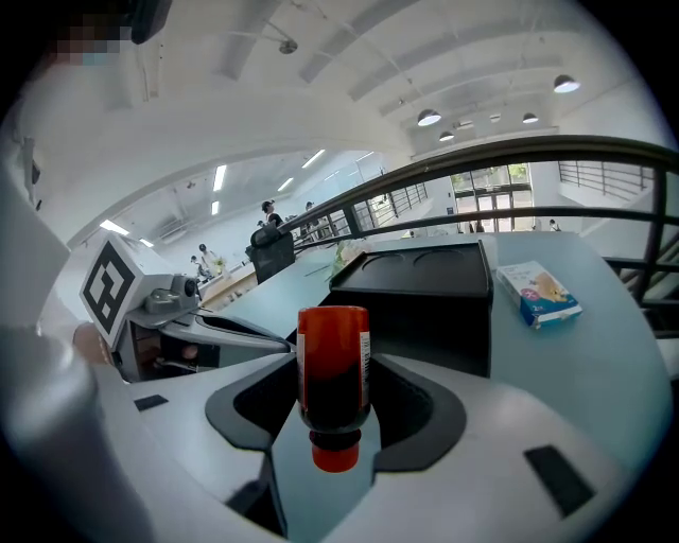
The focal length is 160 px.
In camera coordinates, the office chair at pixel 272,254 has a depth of 129cm.
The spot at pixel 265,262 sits 133cm from the camera.
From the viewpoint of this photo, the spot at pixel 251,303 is 60cm away.
